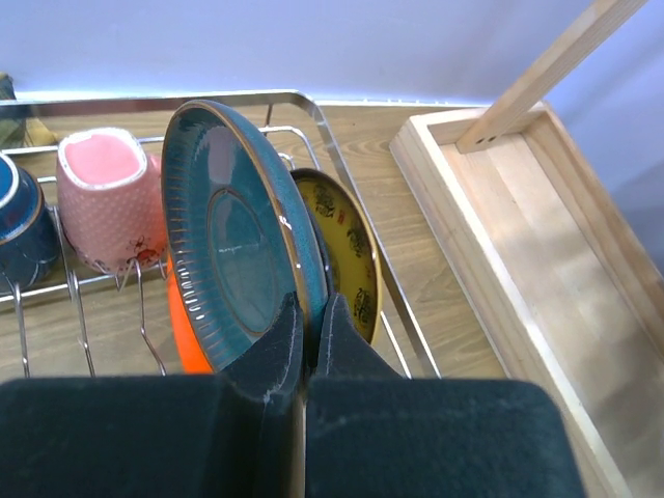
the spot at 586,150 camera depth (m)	0.569
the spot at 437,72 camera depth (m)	0.504
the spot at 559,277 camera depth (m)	0.480
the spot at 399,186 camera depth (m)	0.458
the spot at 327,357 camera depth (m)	0.089
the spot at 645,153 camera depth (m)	0.509
